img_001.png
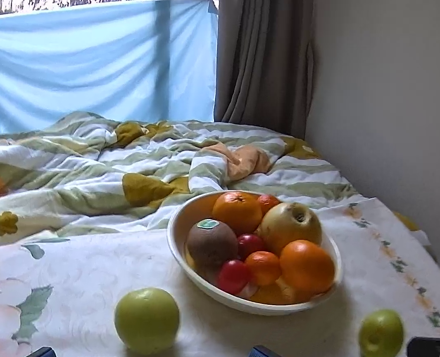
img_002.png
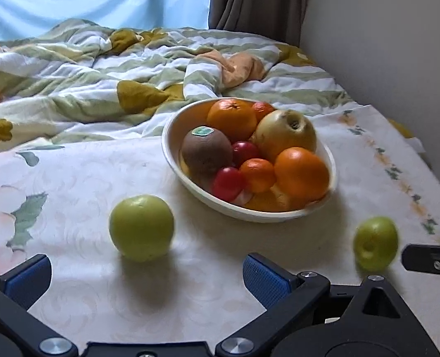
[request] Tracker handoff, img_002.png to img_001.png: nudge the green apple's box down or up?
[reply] down
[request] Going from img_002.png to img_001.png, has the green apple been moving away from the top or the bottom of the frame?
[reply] the top
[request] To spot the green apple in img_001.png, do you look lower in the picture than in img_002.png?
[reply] yes
